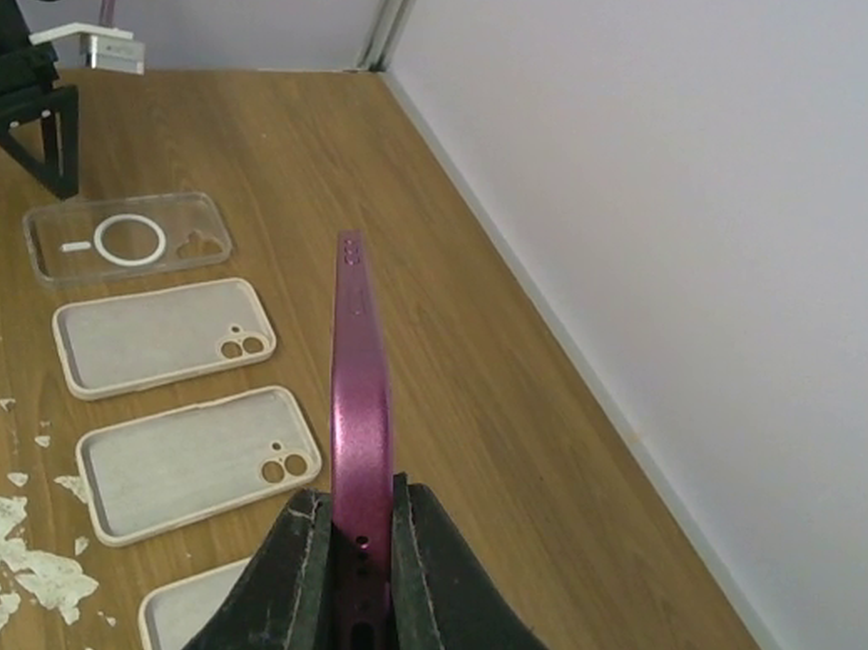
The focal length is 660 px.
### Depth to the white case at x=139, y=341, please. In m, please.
0.473 m

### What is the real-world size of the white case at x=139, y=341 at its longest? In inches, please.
6.0 in

